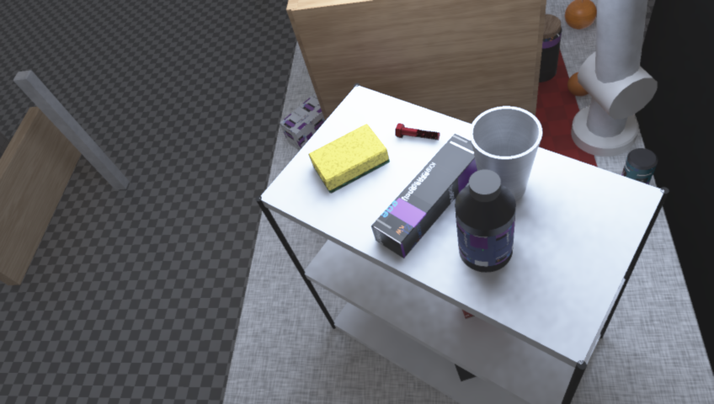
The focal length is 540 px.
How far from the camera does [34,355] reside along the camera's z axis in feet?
6.743

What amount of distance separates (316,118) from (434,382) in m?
0.693

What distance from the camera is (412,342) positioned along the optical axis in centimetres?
103.3

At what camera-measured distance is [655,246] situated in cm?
106.7

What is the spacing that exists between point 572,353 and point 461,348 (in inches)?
10.23

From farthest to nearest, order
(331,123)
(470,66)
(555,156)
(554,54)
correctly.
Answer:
1. (554,54)
2. (470,66)
3. (331,123)
4. (555,156)

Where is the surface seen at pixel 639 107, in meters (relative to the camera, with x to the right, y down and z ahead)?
(0.577, -0.193, 1.110)

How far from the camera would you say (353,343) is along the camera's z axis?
3.520 ft

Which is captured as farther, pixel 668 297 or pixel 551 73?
pixel 551 73

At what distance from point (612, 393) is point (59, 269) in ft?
7.062

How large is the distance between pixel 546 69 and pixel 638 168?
41.0 cm

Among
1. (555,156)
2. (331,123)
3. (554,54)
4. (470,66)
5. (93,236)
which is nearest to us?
(555,156)

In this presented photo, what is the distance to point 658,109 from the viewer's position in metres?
1.704

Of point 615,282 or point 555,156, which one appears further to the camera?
point 555,156

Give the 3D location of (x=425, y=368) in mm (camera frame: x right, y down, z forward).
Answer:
(126, 306, 1000)

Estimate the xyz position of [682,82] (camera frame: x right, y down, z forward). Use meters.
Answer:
(0.901, -0.330, 1.505)

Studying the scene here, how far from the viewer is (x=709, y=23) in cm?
132.4

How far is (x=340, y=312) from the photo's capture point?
1.098m

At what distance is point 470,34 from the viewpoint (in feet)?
3.041

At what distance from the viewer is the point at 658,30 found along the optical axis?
1660 millimetres

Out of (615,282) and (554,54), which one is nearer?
(615,282)

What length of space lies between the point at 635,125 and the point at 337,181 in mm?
817

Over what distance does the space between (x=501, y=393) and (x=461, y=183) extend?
1.544 feet
